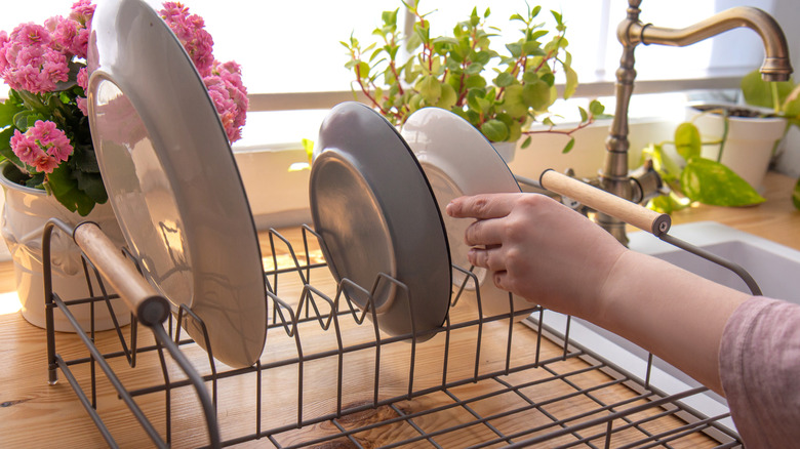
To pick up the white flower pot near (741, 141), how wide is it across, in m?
0.141 m
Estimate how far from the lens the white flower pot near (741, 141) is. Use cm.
158.4 cm
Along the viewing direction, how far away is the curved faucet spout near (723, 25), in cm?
113.8 cm
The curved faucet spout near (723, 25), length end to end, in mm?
175 mm
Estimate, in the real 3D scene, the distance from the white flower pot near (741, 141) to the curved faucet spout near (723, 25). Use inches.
19.2 in
